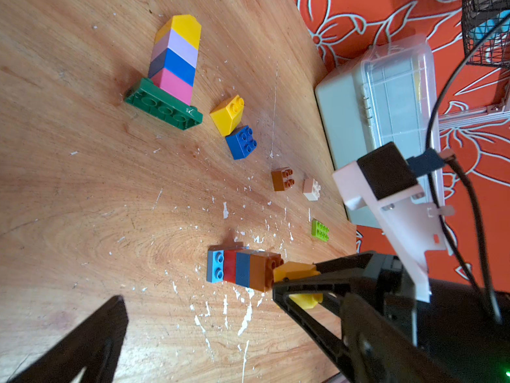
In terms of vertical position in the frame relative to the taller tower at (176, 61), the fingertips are further down.
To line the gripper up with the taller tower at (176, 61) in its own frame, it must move 0.090 metres up.
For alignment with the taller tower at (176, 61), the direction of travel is left.
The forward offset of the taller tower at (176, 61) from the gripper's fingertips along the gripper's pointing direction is 0.162 metres.
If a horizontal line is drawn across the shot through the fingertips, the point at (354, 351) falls below it.
